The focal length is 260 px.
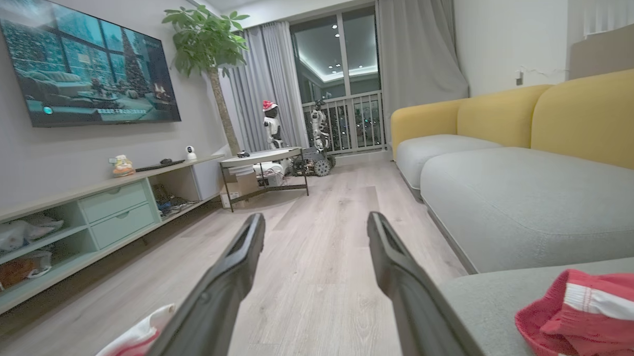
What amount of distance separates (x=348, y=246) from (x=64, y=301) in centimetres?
144.8

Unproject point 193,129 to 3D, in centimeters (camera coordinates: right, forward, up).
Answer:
(-126.5, 262.6, 49.6)

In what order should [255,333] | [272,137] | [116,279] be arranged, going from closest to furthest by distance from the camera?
[255,333] → [116,279] → [272,137]

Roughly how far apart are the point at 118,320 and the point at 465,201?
142.3cm

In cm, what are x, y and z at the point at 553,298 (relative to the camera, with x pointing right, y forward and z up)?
(23.4, 24.9, -11.9)

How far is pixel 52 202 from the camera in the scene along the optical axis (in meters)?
1.154

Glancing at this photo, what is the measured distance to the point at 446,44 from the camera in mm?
3146

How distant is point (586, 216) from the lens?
1.815ft

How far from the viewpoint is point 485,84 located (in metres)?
2.543

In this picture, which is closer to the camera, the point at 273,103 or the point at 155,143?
the point at 155,143

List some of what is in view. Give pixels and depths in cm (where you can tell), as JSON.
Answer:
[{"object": "floor", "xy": [325, 242], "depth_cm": 141.0}, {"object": "wide TV", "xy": [84, 64], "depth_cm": 160.7}, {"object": "leafy plant", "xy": [205, 38], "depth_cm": 271.0}, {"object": "round table", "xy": [262, 158], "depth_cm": 216.0}, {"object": "railing", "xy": [357, 122], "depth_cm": 378.1}, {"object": "grey wall", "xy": [12, 164]}]

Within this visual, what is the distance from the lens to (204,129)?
2.789 metres

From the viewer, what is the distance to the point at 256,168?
8.743 feet

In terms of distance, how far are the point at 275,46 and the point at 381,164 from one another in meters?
2.176

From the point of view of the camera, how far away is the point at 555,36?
1562 mm

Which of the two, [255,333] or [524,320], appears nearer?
[524,320]

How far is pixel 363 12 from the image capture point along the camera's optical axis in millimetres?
3615

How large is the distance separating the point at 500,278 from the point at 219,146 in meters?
2.998
